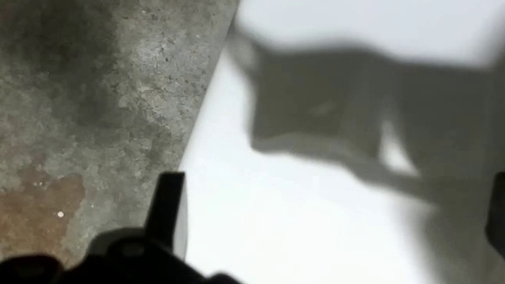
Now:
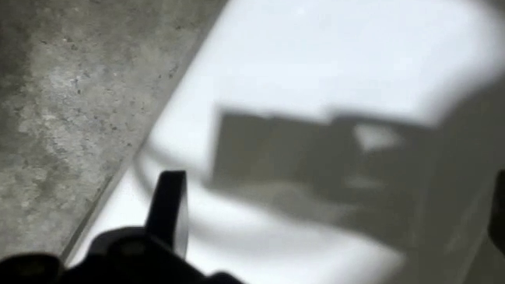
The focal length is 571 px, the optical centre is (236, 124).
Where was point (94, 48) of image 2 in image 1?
[173, 14]
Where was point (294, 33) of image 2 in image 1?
out of view
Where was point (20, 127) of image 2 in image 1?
[120, 103]
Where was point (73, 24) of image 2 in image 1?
out of view
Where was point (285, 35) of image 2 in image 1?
out of view
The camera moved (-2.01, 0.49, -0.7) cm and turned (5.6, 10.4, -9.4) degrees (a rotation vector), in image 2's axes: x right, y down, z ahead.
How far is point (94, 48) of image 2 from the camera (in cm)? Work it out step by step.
In image 1: (173, 14)
Lens distortion: small
With the camera's turn undone = (173, 14) rotated by (-5.6, -10.4, 9.4) degrees = (82, 51)
Disparity in x = 82 - 94 = -12 px
Pixels from centre = 82 - 236 = -154 px
Depth = (focal length * move right - pixels from centre * move ahead) / disparity = (571 * (-2.01) - (-154) * (-0.7)) / (-12) = (-1147.71 - 107.8) / (-12) = -1255.51 / (-12) = 104.6 cm
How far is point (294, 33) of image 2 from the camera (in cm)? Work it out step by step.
In image 1: out of view, so can't triangulate
Estimated depth ≈ 20.9 cm
